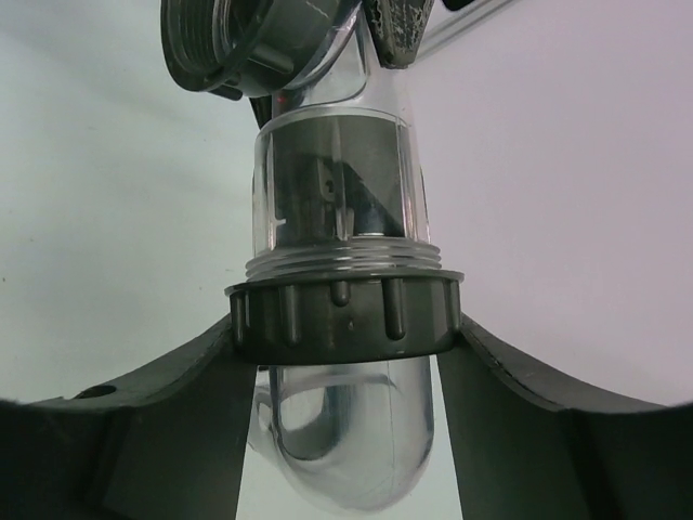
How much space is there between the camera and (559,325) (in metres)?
0.676

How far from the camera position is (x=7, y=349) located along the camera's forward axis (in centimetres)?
27.9

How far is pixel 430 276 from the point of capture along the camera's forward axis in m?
0.108

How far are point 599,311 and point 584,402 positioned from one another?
2.219ft

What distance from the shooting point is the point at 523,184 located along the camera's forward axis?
29.08 inches

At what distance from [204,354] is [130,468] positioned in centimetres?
3.6

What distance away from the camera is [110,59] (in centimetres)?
40.9

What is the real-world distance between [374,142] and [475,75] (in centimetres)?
81.3

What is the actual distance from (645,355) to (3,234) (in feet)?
2.473

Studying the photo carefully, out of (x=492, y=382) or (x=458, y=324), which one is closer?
(x=492, y=382)

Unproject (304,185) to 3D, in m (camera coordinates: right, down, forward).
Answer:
(-0.012, -0.021, 0.113)

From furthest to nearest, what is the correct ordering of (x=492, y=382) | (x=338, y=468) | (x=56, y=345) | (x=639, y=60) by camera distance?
(x=639, y=60), (x=56, y=345), (x=338, y=468), (x=492, y=382)

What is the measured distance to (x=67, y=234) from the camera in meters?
0.329

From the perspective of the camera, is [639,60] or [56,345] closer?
[56,345]

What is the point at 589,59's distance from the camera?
70.2cm

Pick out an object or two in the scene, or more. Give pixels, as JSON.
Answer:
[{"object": "clear pipe", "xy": [338, 191]}, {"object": "clear curved elbow", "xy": [348, 443]}, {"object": "dark ribbed ring nut", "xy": [344, 316]}]

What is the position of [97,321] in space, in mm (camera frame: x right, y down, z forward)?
(-198, 45, 328)

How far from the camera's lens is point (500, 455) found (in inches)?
3.26
